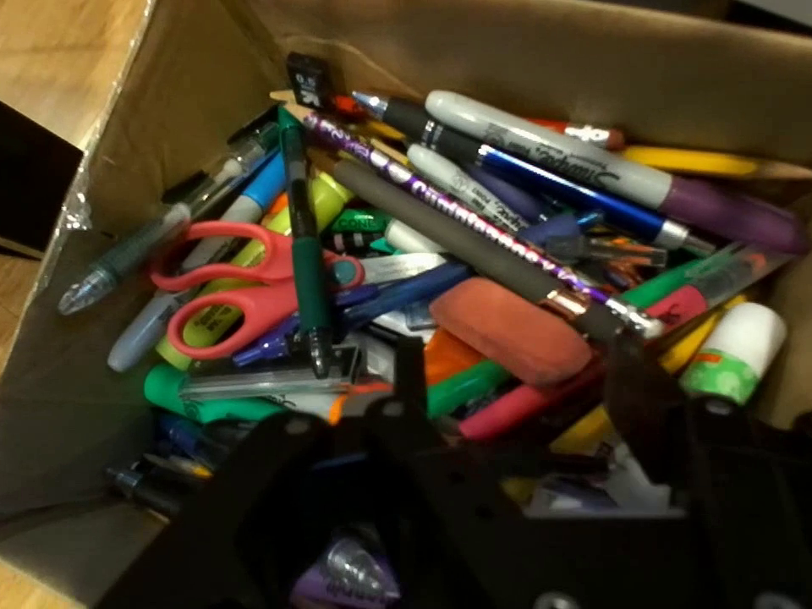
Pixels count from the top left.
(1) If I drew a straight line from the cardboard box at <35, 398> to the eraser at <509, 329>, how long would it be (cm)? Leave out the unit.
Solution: 15.8
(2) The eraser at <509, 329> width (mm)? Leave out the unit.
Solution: 22
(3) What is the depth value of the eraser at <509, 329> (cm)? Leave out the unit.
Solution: 19.5
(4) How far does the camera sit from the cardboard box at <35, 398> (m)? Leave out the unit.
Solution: 0.207
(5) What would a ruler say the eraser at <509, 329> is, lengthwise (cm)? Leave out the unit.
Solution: 5.1
